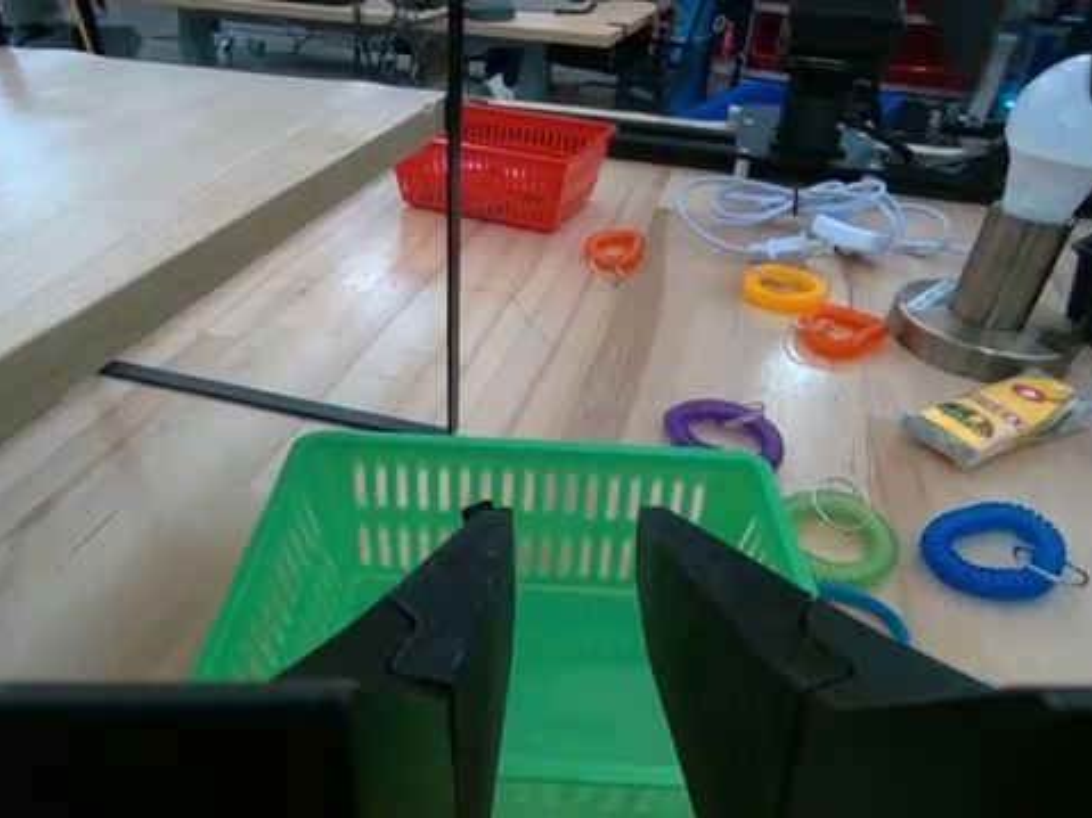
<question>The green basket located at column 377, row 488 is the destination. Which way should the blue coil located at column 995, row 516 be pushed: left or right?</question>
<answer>Left</answer>
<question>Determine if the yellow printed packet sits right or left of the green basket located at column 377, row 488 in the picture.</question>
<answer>Right</answer>
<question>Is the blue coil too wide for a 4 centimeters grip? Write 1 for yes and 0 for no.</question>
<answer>1</answer>
